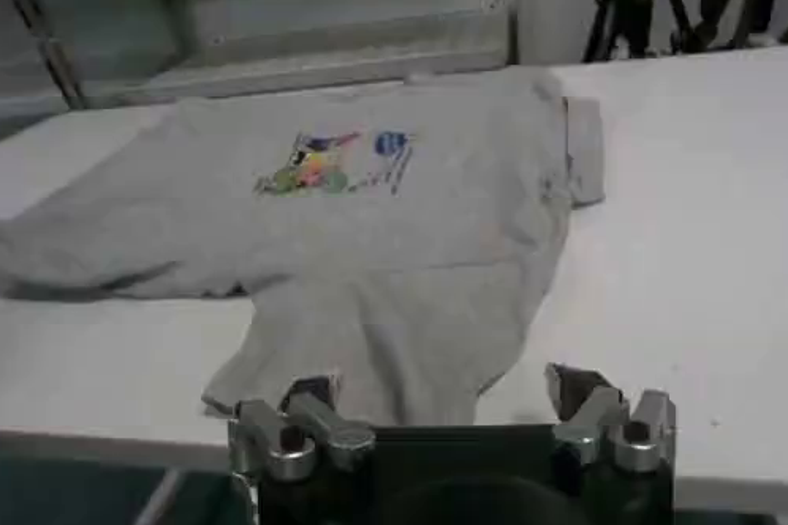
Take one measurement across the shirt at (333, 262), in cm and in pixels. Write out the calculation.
True span ≈ 42.8 cm
Edges: (6, 295), (563, 239)
Span in the image = √((563 - 6)² + (295 - 239)²) = 560 px
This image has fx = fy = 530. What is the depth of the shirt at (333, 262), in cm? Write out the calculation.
Depth = focal length × true span / span in the image = 530 × 42.8 / 560 = 40.5 cm
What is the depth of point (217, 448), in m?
0.262
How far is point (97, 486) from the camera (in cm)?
108.7
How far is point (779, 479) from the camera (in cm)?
20.8
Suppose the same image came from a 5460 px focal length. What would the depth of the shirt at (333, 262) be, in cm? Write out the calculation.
Depth = focal length × true span / span in the image = 5460 × 42.8 / 560 = 417.3 cm
